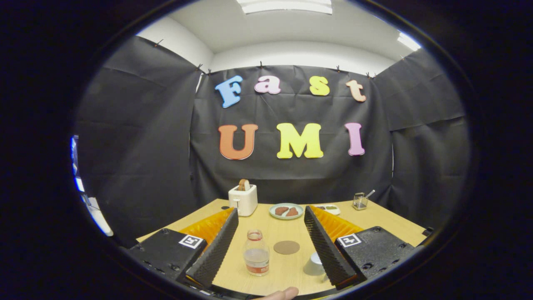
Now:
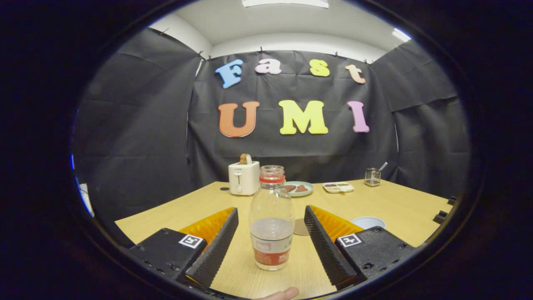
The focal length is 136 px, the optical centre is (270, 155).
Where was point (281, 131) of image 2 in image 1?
[278, 155]
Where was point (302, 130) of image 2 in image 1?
[298, 154]
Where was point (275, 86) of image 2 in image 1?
[273, 107]
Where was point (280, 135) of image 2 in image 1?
[276, 159]
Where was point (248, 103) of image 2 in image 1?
[247, 126]
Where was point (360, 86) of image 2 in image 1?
[360, 104]
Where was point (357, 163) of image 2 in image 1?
[349, 185]
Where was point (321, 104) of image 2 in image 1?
[318, 127]
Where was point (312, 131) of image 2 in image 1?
[307, 155]
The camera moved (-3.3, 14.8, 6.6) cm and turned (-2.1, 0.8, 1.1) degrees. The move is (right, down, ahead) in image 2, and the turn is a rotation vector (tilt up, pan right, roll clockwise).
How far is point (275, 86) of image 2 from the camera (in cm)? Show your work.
Match in image 1: (273, 107)
Lens distortion: too large to triangulate
Estimated depth ≈ 94.5 cm
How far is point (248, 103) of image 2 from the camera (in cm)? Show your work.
Match in image 1: (247, 126)
Lens distortion: too large to triangulate
Estimated depth ≈ 94.4 cm
